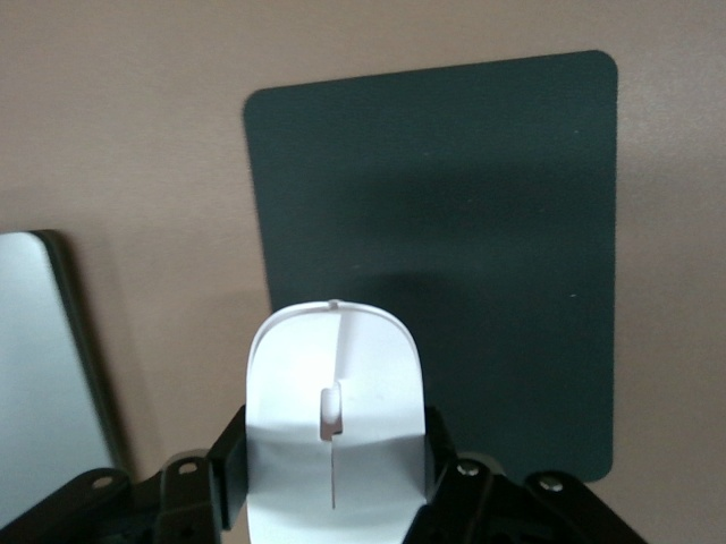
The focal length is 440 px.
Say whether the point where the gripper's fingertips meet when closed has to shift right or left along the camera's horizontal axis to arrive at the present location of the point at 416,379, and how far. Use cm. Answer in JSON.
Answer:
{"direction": "right", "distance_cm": 2.5}

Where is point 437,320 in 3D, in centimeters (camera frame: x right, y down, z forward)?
(3.4, 2.1, 21.1)

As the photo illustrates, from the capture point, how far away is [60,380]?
0.212 metres

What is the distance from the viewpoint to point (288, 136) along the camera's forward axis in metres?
0.196

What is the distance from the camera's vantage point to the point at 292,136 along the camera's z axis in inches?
7.73

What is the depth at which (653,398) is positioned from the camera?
0.218 meters

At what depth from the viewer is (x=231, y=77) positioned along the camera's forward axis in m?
0.192

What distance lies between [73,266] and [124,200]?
0.141 feet

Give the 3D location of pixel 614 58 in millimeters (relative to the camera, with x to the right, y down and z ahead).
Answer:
(106, -94, 187)

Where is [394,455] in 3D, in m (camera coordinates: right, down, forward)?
(0.008, 0.053, 0.129)

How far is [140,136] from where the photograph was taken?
198 millimetres

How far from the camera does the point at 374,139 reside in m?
0.196

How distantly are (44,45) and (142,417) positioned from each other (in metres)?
0.180

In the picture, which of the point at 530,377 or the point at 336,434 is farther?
the point at 530,377

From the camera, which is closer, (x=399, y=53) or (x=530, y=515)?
(x=530, y=515)

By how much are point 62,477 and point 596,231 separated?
0.954ft

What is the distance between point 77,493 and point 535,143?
0.203 meters

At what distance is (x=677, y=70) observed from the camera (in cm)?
18.7

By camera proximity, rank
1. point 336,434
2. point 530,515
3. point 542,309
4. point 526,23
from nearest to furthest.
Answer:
point 530,515 → point 336,434 → point 526,23 → point 542,309

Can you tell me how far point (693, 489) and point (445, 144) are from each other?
0.722 ft

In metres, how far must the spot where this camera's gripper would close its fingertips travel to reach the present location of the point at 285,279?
0.081

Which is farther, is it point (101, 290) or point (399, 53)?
point (101, 290)

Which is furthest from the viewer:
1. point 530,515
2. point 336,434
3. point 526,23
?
point 526,23

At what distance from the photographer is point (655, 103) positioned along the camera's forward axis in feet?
0.624

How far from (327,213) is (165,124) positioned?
0.083 m

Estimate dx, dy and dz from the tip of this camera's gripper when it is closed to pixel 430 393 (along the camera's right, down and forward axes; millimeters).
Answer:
(42, -4, 55)

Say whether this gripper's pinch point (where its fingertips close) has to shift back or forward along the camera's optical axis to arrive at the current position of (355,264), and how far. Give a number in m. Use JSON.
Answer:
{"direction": "forward", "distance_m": 0.042}
